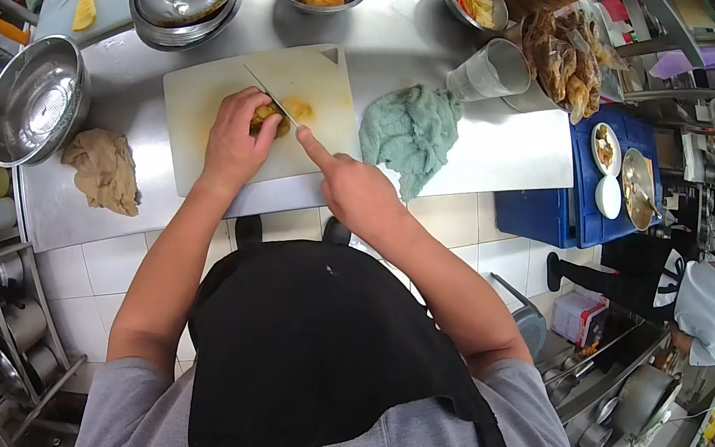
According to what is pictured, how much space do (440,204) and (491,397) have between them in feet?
4.340

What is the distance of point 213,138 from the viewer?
0.371 metres

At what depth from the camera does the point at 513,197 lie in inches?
53.88

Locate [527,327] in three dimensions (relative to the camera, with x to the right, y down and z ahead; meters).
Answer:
(0.781, 0.443, 1.188)

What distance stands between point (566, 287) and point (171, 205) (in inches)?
92.37

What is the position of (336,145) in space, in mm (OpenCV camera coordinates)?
(-30, -117, 452)

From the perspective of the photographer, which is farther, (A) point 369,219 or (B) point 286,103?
(B) point 286,103

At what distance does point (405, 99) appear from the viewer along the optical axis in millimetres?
465

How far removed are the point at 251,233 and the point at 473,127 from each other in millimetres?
925

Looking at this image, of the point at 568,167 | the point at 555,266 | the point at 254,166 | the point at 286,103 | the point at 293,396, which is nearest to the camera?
the point at 293,396

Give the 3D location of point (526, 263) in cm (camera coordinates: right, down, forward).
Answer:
(102.2, 21.9, 164.6)

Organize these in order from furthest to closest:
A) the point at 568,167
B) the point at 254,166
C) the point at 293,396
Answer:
the point at 568,167 → the point at 254,166 → the point at 293,396

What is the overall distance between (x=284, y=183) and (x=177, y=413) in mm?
370

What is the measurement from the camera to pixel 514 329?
33.1cm

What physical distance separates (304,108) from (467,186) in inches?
14.59

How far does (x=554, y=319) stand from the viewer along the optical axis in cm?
180.9

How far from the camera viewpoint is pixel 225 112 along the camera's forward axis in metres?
0.359

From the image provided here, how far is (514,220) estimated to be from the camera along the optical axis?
1.382 metres

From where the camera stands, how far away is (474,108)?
519mm

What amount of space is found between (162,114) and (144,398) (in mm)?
408

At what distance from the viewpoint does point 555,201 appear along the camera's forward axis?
3.599 feet

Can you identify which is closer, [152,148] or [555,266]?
[152,148]

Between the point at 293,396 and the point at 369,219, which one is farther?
the point at 369,219
